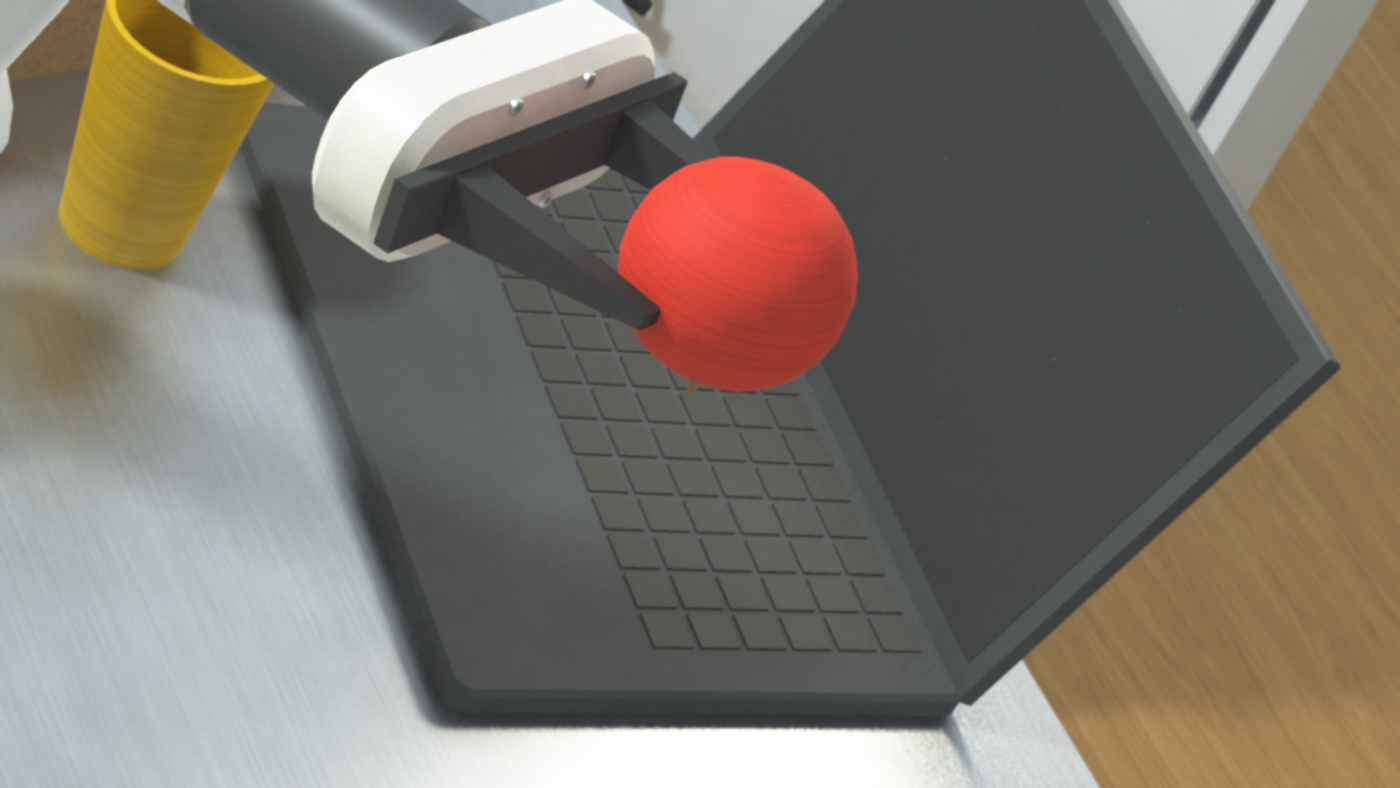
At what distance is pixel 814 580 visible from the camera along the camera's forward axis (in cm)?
137.9

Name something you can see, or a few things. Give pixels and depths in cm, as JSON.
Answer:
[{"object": "laptop", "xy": [864, 482], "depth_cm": 143.0}]

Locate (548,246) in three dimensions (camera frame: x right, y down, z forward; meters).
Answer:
(-0.040, -0.039, 0.987)

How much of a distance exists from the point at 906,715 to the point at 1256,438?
0.164 meters

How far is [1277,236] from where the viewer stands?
320.8 cm

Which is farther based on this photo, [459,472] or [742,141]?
[742,141]

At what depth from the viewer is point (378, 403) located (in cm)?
135.9

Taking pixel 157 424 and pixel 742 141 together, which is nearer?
pixel 157 424

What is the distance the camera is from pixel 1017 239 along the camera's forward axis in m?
1.410

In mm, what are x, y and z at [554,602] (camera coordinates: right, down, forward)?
(-51, 73, 1317)

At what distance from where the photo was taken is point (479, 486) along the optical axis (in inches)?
53.02

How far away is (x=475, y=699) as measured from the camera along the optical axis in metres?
1.271

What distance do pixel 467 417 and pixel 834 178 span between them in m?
0.204

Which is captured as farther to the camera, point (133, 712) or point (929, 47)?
point (929, 47)

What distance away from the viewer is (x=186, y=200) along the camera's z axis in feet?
4.459

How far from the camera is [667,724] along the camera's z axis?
131.2 centimetres

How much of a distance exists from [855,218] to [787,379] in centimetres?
47.9

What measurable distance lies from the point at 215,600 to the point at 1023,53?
0.387 m
